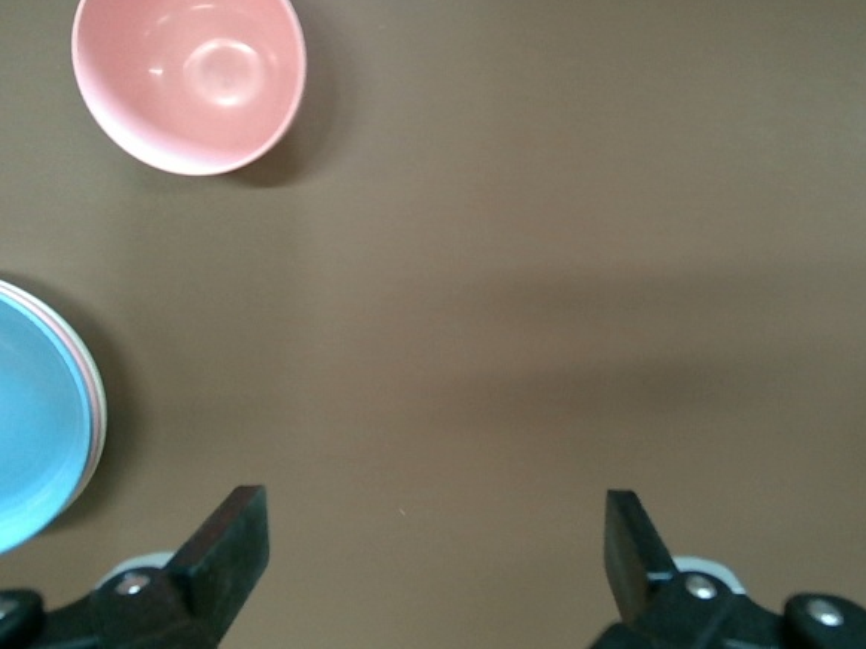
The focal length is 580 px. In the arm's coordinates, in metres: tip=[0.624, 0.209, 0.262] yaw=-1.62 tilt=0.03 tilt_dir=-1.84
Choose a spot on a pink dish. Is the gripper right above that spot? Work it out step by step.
Pink dish: at (189, 61)
Going straight down, the gripper lands at: (449, 330)
Offset right in the image ≈ -0.168 m
Offset up in the image ≈ 0.189 m
Image right, in the arm's axes = (cos(yaw), sin(yaw)) = (cos(-1.62), sin(-1.62)) = (-0.049, -0.999)
Image up, in the arm's axes = (-sin(yaw), cos(yaw)) = (0.999, -0.049)
Move = offset right · image right + offset up · image up = -0.168 · (-0.049, -0.999) + 0.189 · (0.999, -0.049) = (0.197, 0.159) m
New position = tip + move = (0.624, 0.209) + (0.197, 0.159) = (0.821, 0.368) m
Distance to move = √(0.197² + 0.159²) = 0.253 m
Lined up (within 0.02 m)? 0.253 ≥ 0.02, so no
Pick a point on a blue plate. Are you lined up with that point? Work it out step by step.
Blue plate: at (48, 411)
Going straight down, the gripper lands at: (449, 330)
Offset right in the image ≈ -0.292 m
Offset up in the image ≈ -0.051 m
Image right, in the arm's axes = (cos(yaw), sin(yaw)) = (cos(-1.62), sin(-1.62)) = (-0.049, -0.999)
Image up, in the arm's axes = (-sin(yaw), cos(yaw)) = (0.999, -0.049)
Move = offset right · image right + offset up · image up = -0.292 · (-0.049, -0.999) + (-0.051) · (0.999, -0.049) = (-0.037, 0.294) m
New position = tip + move = (0.624, 0.209) + (-0.037, 0.294) = (0.587, 0.503) m
Distance to move = √((-0.037)² + 0.294²) = 0.296 m
Lined up (within 0.02 m)? 0.296 ≥ 0.02, so no
